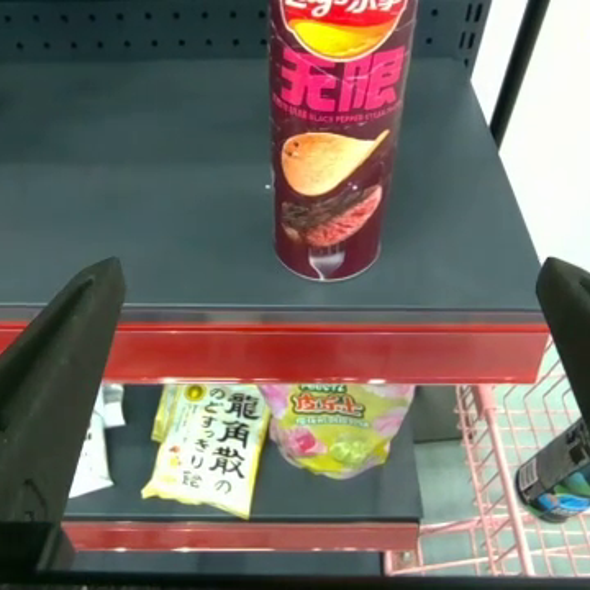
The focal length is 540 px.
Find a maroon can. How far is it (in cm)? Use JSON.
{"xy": [341, 40], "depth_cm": 20.1}
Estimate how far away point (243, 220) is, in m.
0.351
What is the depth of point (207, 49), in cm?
49.7
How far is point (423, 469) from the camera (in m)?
1.195
